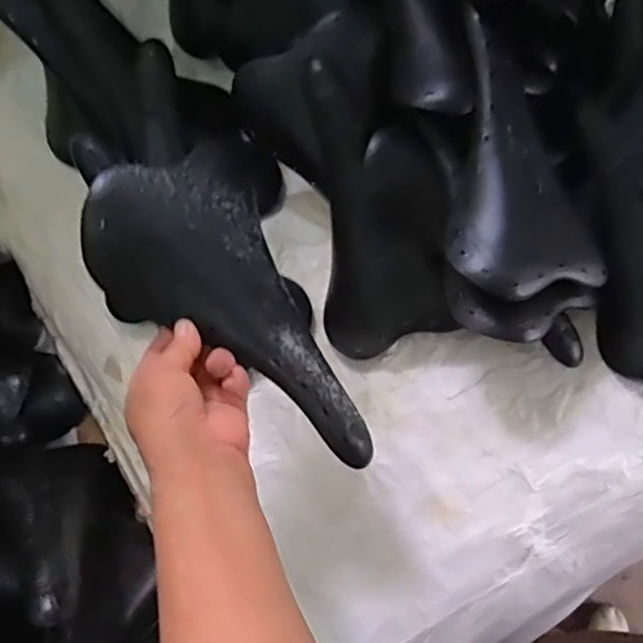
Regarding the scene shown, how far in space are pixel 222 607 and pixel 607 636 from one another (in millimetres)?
620

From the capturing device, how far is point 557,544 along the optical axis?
52.6 cm

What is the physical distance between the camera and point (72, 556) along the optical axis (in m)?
0.53

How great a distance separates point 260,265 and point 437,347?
0.657ft

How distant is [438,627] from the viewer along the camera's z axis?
53.3 cm

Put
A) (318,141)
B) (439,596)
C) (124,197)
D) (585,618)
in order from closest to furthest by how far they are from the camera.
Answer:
(124,197) < (439,596) < (318,141) < (585,618)

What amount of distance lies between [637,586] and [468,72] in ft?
3.33

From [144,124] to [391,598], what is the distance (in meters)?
0.49

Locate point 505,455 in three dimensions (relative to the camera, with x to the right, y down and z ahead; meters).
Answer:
(0.168, 0.122, 0.558)

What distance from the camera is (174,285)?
463 millimetres

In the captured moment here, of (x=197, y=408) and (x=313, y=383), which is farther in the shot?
(x=313, y=383)

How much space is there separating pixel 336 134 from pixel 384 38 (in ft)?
0.32

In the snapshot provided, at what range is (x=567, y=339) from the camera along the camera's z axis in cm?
53.8

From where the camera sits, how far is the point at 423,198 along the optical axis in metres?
0.56

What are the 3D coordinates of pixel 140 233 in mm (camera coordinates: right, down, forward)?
(-113, -54, 452)

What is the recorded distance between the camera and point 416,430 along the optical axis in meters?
0.59

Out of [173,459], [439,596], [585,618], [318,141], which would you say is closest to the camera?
[173,459]

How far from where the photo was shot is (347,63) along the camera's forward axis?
0.59 metres

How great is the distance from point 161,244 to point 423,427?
0.918 ft

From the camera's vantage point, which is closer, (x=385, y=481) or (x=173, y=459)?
(x=173, y=459)

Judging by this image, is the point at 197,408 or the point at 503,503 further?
the point at 503,503

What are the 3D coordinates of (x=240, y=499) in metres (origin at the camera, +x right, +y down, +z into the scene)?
(-0.047, 0.107, 0.384)

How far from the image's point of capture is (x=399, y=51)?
58.2 cm
